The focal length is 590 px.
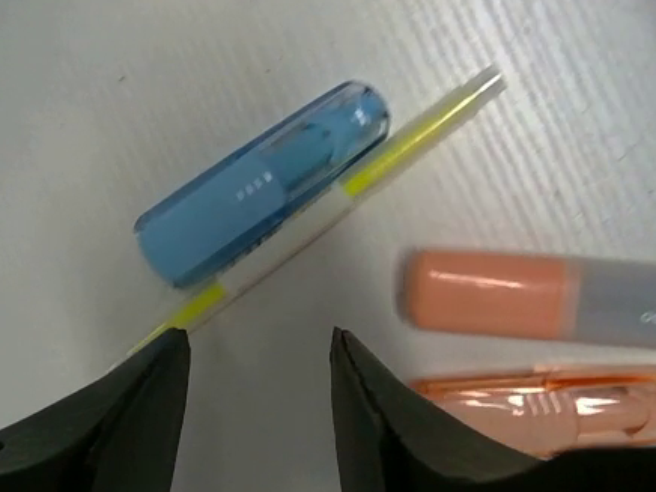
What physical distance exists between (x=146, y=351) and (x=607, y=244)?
0.439 feet

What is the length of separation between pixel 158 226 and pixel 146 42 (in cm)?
5.7

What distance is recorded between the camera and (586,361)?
0.181 meters

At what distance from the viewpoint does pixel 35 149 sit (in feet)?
0.621

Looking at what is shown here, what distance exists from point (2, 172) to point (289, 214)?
0.100m

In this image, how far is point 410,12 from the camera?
0.173 meters

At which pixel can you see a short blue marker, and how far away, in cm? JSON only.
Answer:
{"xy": [261, 185], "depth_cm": 17.3}

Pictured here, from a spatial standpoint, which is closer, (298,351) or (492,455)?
(492,455)

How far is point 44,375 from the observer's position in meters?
0.201

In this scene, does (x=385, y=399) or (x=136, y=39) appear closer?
(x=385, y=399)

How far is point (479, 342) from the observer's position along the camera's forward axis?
0.184 m

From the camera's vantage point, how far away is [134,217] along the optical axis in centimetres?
18.9

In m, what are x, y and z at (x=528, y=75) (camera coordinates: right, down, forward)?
(0.056, -0.048, 0.172)

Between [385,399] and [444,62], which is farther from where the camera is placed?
[444,62]

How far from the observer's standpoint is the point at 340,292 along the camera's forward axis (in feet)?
0.613

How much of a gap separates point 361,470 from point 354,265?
8.8 cm

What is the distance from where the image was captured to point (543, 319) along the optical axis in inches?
6.57

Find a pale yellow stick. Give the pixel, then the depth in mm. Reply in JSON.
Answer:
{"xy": [428, 130], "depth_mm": 175}

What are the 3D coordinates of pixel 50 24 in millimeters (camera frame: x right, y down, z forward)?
(-88, -70, 183)
